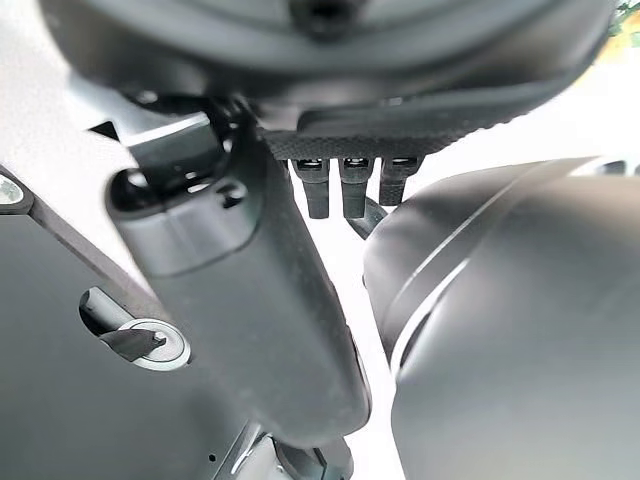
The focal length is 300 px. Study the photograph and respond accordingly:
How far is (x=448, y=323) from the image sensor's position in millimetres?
84

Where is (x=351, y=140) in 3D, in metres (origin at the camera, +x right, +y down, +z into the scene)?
(0.008, -0.029, 0.079)

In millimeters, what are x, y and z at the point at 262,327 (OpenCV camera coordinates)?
(-13, 18, 69)

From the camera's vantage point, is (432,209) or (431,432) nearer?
(431,432)

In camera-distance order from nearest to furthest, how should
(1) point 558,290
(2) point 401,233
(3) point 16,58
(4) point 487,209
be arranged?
(1) point 558,290 → (4) point 487,209 → (2) point 401,233 → (3) point 16,58

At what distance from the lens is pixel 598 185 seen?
7.7cm

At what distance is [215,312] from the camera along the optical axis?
0.06 metres

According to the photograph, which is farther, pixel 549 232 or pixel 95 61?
pixel 549 232

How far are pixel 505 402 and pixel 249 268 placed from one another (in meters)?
0.06

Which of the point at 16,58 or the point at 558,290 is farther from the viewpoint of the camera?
the point at 16,58

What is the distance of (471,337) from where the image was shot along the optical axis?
7.7 centimetres

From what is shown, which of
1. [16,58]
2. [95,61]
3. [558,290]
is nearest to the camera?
[95,61]

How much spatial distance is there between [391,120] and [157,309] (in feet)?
2.18

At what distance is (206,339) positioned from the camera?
0.225ft

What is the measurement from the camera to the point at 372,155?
8.7 cm

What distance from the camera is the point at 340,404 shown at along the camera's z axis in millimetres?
93

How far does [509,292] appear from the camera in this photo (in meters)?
0.07

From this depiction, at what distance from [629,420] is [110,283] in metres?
0.72

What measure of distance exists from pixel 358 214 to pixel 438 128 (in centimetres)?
13.8

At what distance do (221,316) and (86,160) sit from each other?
72.3cm

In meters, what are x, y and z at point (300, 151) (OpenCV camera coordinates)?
(-0.006, -0.028, 0.086)

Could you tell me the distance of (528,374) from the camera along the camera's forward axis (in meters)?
0.06

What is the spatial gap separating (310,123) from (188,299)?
0.146 ft
